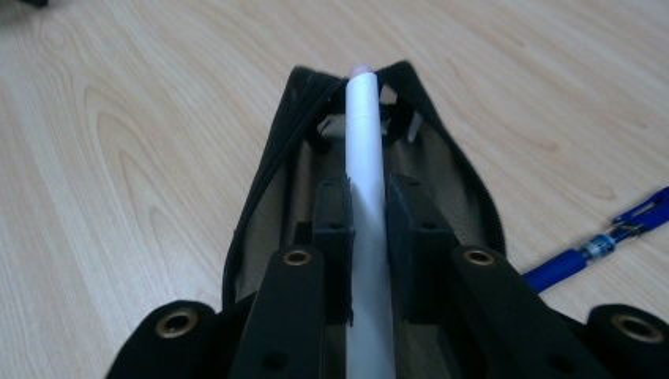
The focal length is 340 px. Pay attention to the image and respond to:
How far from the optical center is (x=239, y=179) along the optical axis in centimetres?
20.9

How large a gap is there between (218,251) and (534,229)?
0.583 ft

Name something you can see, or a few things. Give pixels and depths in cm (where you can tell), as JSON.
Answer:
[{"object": "black pencil case", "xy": [272, 182]}, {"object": "blue pen", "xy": [600, 243], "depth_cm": 17.9}, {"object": "white pen", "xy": [366, 182], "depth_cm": 11.3}]

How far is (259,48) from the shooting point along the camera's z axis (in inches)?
10.25

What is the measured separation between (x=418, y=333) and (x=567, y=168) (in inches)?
5.54

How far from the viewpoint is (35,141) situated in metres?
0.222

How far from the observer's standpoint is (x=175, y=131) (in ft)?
0.739

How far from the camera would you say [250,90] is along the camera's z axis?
0.241 m

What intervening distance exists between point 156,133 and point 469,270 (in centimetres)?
21.9

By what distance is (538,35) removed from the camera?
0.266 m

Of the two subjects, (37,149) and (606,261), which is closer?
(606,261)

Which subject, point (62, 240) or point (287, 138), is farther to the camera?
point (62, 240)

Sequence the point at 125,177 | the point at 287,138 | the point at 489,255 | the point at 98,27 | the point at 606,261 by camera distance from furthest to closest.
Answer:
1. the point at 98,27
2. the point at 125,177
3. the point at 606,261
4. the point at 287,138
5. the point at 489,255

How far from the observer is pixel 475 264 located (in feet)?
0.226

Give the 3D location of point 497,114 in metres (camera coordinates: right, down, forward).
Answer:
(0.111, -0.050, 0.231)

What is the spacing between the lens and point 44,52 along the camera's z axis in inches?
10.23

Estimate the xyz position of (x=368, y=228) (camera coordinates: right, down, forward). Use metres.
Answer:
(0.010, 0.011, 0.100)

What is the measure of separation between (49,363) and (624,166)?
33.6 centimetres
